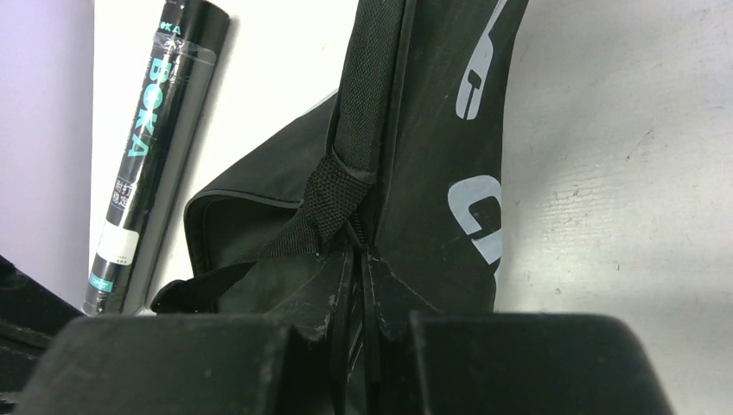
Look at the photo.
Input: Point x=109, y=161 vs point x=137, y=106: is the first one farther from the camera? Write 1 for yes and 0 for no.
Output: 1
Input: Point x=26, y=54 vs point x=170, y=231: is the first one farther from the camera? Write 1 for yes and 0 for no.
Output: 1
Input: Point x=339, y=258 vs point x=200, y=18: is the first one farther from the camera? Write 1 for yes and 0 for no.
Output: 0
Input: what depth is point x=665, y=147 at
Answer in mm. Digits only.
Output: 221
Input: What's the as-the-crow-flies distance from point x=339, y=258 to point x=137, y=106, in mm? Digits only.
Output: 404
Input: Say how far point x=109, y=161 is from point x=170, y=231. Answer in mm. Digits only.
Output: 202
